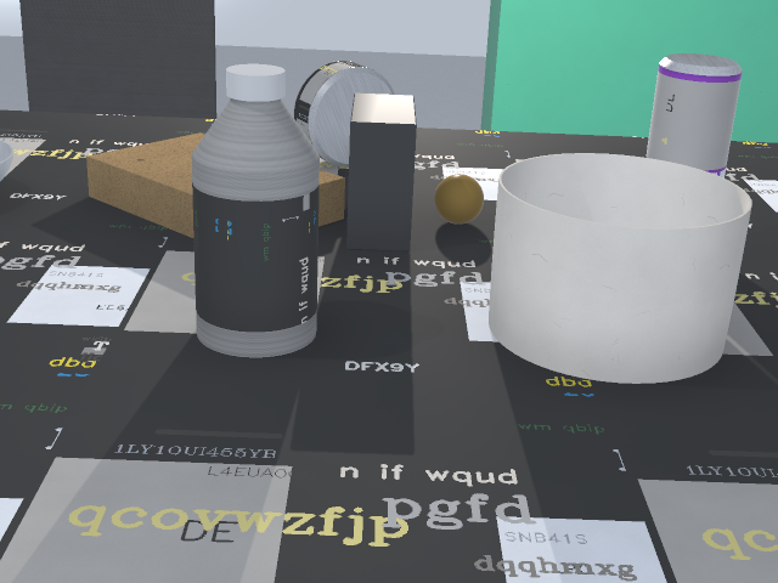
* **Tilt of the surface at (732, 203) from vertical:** 0 deg
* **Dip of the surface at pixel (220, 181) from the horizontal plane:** 90 deg
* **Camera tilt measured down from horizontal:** 23 deg
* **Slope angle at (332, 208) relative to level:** 90 deg
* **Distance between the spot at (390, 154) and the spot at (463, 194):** 8.4 cm
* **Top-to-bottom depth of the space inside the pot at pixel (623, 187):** 8.4 cm
